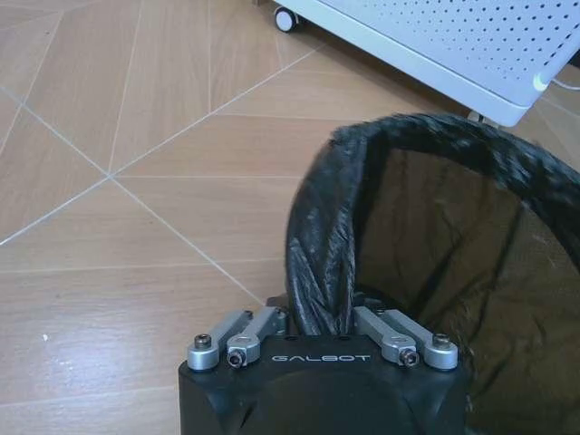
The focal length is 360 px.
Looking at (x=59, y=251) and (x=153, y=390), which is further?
(x=59, y=251)

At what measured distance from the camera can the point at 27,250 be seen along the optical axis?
1.369 ft

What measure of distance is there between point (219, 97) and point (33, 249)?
373 mm

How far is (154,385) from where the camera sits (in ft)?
1.19

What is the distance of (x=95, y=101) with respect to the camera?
57.1 centimetres

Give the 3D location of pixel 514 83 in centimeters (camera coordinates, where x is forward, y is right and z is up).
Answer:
(57.1, 36.1, 22.5)

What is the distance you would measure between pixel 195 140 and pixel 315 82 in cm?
28.2

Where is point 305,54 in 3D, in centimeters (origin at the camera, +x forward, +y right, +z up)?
(74.8, 3.1, 35.4)

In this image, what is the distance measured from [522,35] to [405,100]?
8.80 inches

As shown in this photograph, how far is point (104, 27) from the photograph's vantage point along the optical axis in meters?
0.68

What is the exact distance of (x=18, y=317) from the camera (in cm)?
37.6

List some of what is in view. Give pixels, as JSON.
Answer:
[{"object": "trash bin", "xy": [427, 263]}]

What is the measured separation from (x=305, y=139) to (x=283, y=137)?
3.9 cm

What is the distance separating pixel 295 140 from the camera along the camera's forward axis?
599 millimetres

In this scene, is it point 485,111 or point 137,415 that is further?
point 485,111

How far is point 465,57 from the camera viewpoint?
590 millimetres

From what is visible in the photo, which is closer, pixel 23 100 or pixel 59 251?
pixel 59 251

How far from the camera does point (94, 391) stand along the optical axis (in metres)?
0.35
